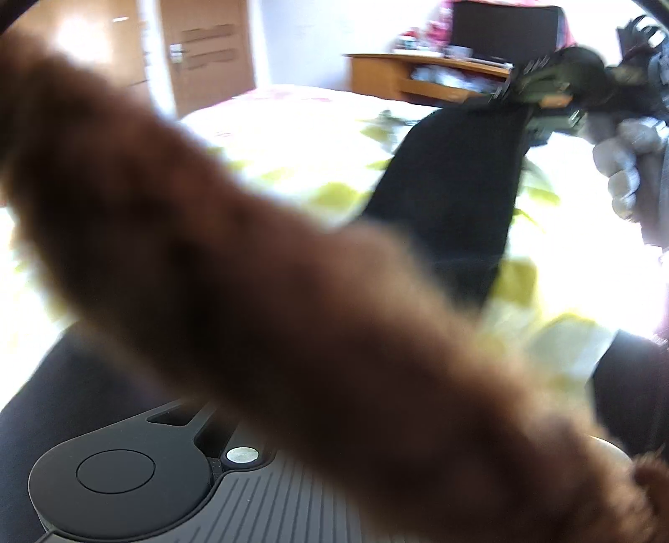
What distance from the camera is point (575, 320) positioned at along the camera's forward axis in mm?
200

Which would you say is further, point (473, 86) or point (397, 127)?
point (473, 86)

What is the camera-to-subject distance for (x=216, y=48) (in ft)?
6.969

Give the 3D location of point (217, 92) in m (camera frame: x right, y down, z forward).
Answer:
(-1.148, -1.867, 2.405)

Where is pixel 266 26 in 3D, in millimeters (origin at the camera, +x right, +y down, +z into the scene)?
(-700, -2560, 2201)

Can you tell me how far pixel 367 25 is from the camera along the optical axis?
1.608 m

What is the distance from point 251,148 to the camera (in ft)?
1.748

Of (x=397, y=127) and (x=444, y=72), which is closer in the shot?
(x=397, y=127)

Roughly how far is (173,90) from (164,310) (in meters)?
3.035

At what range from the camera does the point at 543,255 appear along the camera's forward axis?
0.279 m

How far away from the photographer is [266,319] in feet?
0.214

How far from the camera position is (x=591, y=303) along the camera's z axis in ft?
0.720

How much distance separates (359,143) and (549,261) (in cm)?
36.2

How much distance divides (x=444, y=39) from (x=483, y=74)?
44.7 centimetres

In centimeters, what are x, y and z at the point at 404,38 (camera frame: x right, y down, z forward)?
(40.7, -152.3, 142.3)

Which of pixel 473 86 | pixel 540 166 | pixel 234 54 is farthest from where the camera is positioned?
pixel 234 54

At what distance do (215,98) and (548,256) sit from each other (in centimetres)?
312.4

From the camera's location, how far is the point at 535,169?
15.89 inches

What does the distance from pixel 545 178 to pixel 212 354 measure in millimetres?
527

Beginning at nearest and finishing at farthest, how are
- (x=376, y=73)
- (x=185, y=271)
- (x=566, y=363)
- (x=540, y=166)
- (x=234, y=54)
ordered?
(x=185, y=271), (x=566, y=363), (x=540, y=166), (x=376, y=73), (x=234, y=54)

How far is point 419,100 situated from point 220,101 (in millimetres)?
2121

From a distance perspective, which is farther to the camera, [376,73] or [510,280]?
[376,73]

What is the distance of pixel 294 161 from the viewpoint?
45.9cm
